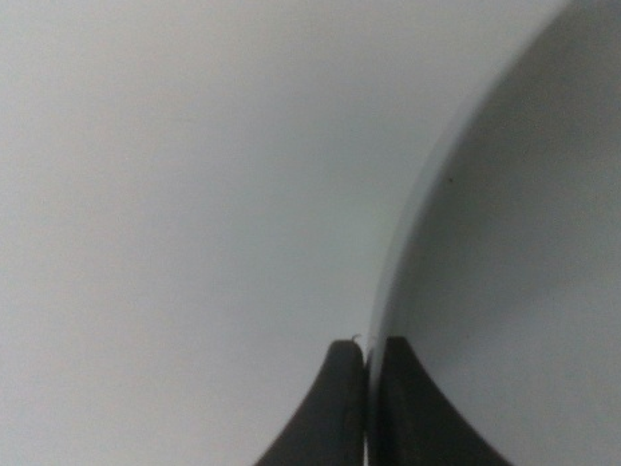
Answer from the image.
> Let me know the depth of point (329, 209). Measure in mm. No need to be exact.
The depth is 290mm.
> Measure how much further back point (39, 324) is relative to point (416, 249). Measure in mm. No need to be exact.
Roughly 106mm.
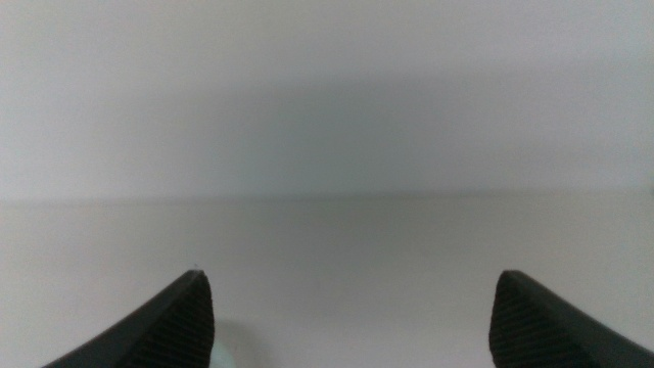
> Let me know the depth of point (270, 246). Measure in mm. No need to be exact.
The depth is 602mm.
